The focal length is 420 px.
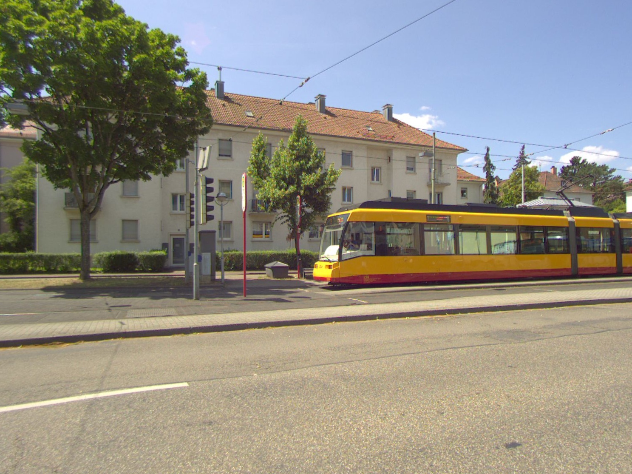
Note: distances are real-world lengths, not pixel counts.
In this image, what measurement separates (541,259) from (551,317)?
12707mm

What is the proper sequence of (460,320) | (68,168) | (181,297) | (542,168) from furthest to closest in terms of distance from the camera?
(542,168) → (68,168) → (181,297) → (460,320)

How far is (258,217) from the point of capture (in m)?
31.5

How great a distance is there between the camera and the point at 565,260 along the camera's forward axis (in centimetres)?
2037

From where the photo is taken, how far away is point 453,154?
39.8 metres

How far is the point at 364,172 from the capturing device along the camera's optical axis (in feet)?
118

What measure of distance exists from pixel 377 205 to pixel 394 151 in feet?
72.1

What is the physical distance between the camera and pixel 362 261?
15.7m

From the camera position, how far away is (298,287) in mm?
15331

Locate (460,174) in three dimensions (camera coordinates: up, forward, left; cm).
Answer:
(829, 5782, -1975)

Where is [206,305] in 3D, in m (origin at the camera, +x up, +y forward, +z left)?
(-1.66, 10.57, 2.79)

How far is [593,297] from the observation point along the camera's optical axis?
454 inches

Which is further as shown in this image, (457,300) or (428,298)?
(428,298)

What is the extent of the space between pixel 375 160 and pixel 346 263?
2291cm

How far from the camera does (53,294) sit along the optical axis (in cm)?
1255

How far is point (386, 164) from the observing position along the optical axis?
121 feet

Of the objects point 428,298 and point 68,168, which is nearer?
point 428,298

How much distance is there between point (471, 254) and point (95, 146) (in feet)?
51.7

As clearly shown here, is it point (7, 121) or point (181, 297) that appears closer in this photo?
point (181, 297)

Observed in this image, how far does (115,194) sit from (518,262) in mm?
24147

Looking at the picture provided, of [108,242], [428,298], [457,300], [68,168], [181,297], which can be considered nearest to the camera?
[457,300]

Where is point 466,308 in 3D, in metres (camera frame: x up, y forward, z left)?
(-1.57, 9.58, -3.40)

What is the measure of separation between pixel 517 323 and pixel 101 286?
524 inches
